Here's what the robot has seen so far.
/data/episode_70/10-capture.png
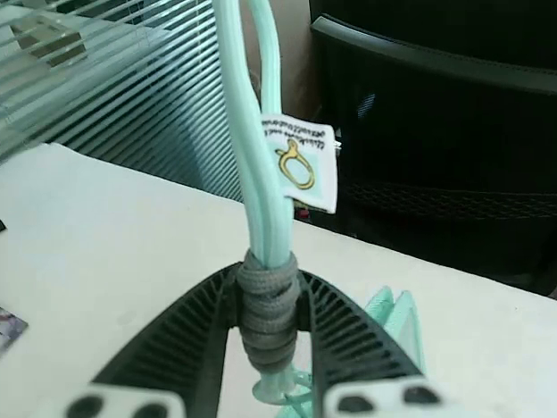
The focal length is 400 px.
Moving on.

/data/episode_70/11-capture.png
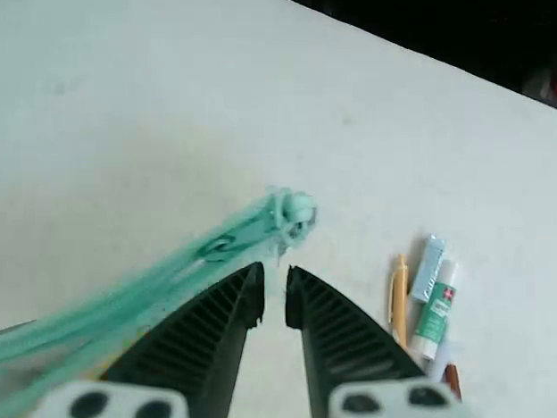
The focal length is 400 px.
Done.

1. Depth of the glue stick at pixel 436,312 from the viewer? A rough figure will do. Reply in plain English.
32 cm.
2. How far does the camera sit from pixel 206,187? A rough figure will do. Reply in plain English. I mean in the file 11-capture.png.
The camera is 35 cm from pixel 206,187.
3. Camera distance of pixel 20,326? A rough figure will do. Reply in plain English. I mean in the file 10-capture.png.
It's roughly 42 cm from the lens.
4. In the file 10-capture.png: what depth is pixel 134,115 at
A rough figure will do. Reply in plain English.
It's roughly 91 cm from the lens.
